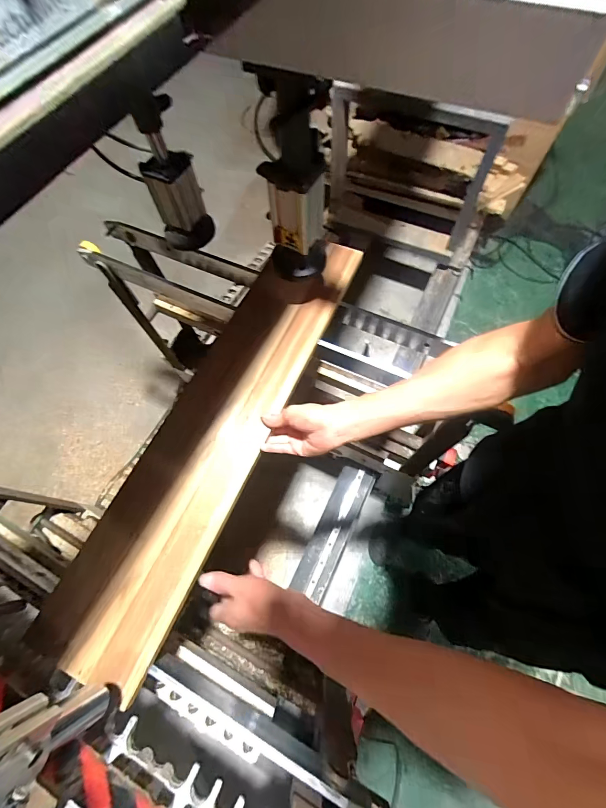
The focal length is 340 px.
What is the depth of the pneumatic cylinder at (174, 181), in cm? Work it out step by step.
Edges: (144, 97), (195, 251)
Actual size ≈ 27.3 cm
Size in pixels = sqrt((195 - 144)^2 + (251 - 97)^2) = 162 px
Distance = focal length * actual size / size in pixels = 340 * 27.3 / 162 = 57.3 cm
